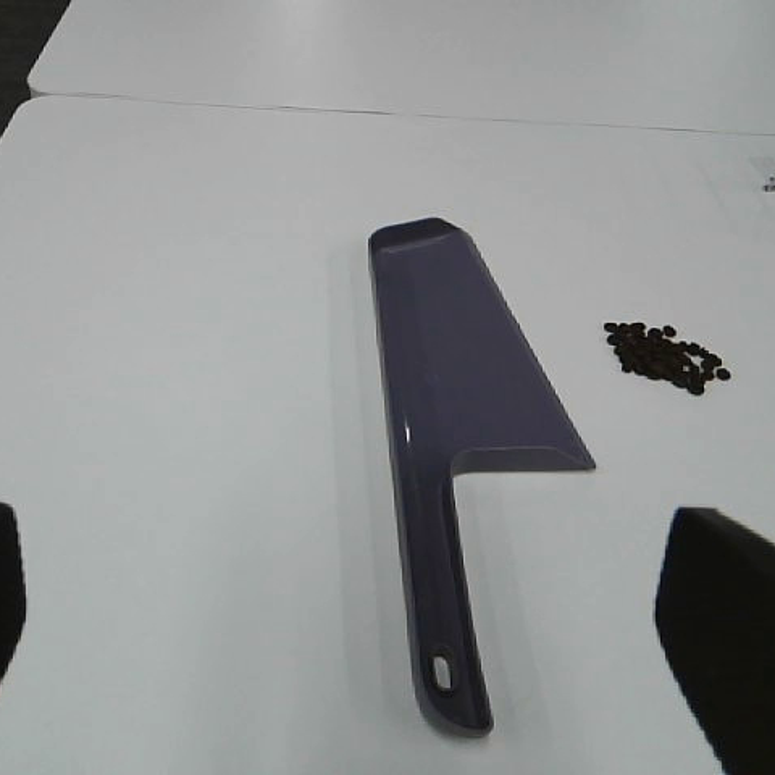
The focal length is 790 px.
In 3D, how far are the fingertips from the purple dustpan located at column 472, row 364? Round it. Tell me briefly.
About 0.36m from the purple dustpan located at column 472, row 364.
